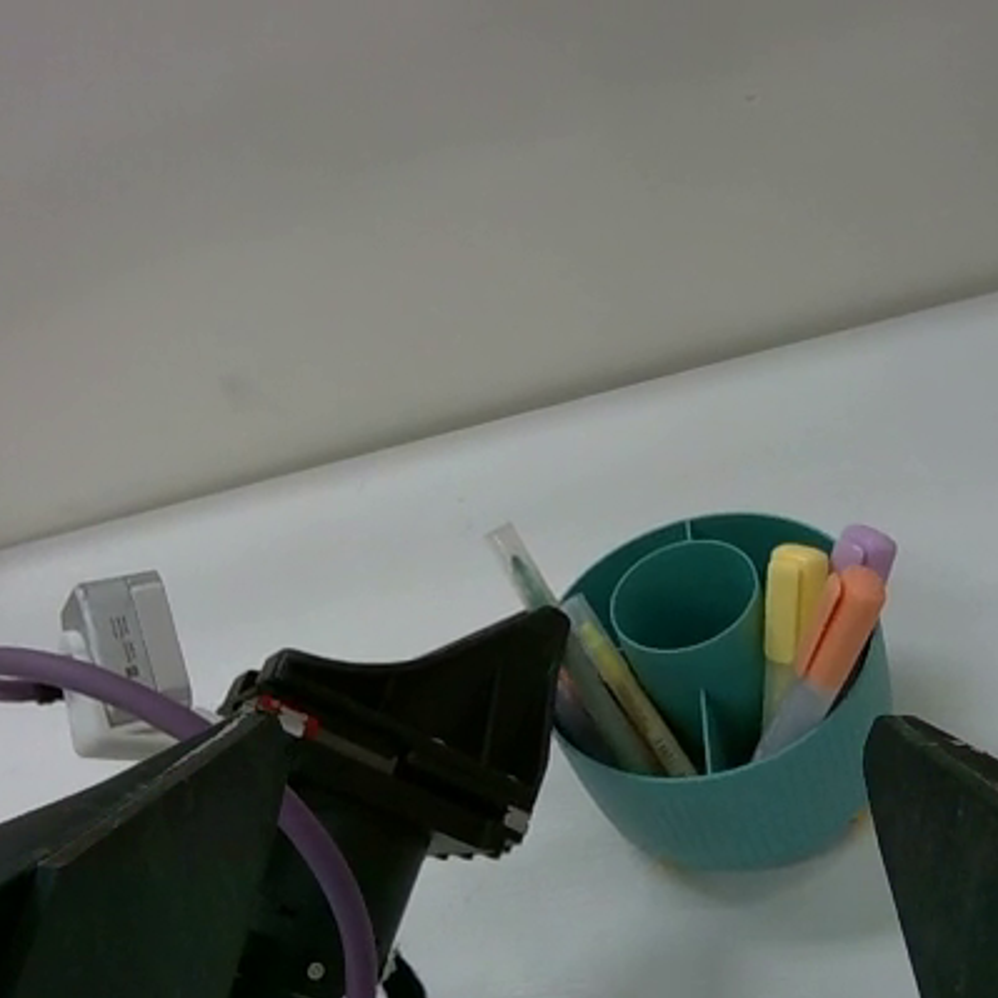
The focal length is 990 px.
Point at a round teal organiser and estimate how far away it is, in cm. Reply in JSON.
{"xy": [674, 594], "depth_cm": 43.0}
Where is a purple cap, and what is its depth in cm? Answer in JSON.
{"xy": [869, 549], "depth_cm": 36.6}
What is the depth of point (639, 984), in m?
0.417
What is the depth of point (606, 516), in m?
0.641
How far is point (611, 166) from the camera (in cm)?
62.4
